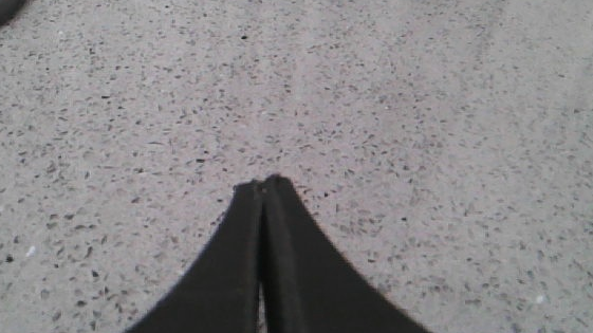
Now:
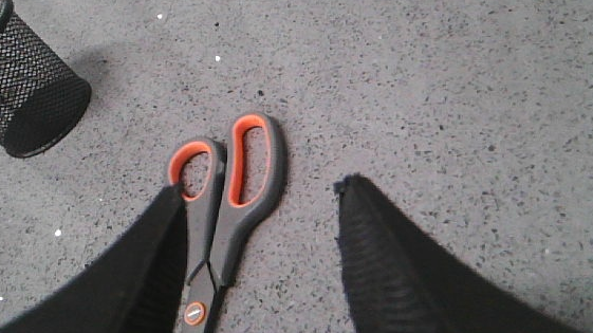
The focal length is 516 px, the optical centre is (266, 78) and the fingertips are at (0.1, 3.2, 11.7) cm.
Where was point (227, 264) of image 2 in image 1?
out of view
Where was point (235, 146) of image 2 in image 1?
out of view
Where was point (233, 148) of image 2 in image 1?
out of view
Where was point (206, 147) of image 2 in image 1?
out of view
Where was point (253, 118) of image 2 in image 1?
out of view
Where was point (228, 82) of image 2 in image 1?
out of view
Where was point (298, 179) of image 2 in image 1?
[29, 17]
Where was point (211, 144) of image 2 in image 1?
out of view
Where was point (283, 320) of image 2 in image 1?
out of view
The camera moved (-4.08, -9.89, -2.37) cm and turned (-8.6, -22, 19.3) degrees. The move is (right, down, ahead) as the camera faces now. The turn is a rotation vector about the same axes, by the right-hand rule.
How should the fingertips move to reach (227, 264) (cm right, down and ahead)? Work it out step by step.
Same point in image 1: out of view, so can't triangulate
Depth ≈ 26.1 cm
Right of the camera = (x - centre x) × depth / focal length = (227 - 266) × 26.1 / 516 = -2.0 cm
Down from the camera = (y - centre y) × depth / focal length = (264 - 78) × 26.1 / 516 = 9.4 cm
Offset = (right, down, depth) - fingertips = (-2.0, 9.4, 26.1) - (0.1, 3.2, 11.7) = (-2.1, 6.2, 14.4) cm
Would the fingertips close on that exact spot? no
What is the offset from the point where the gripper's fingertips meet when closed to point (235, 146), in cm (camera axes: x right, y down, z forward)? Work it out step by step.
Same point in image 1: out of view, so can't triangulate
Depth ≈ 30.8 cm
Right of the camera = (x - centre x) × depth / focal length = (235 - 266) × 30.8 / 516 = -1.9 cm
Down from the camera = (y - centre y) × depth / focal length = (146 - 78) × 30.8 / 516 = 4.1 cm
Offset = (right, down, depth) - fingertips = (-1.9, 4.1, 30.8) - (0.1, 3.2, 11.7) = (-2.0, 0.9, 19.1) cm
Would the fingertips close on that exact spot? no
